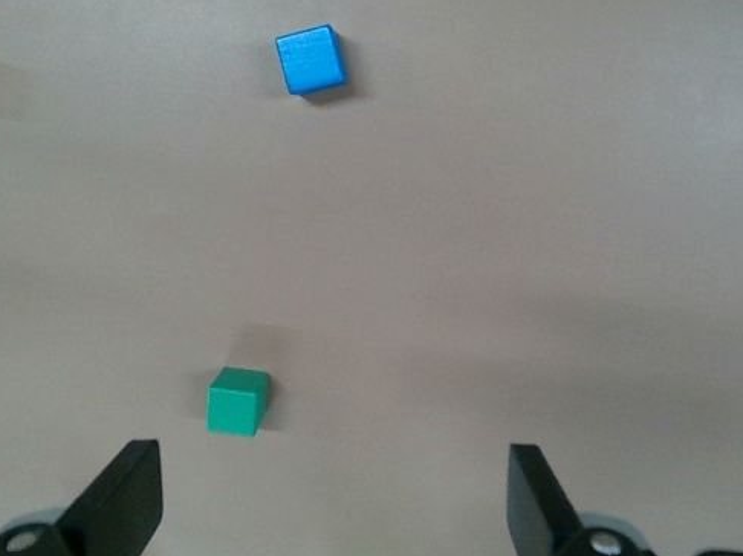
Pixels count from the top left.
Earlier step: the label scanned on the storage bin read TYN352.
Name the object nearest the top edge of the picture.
It is a small blue block.
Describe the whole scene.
Two small cubes, one blue and one green, sit apart on a plain greyish-beige surface. The dark fingers of a gripper reach in from the bottom left and bottom right corners, with nothing held between them.
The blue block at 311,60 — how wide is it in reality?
The blue block at 311,60: about 2 inches.
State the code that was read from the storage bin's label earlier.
The storage bin's label read TYN352.
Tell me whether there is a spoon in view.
No, there isn't.
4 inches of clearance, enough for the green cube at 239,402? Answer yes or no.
Yes.
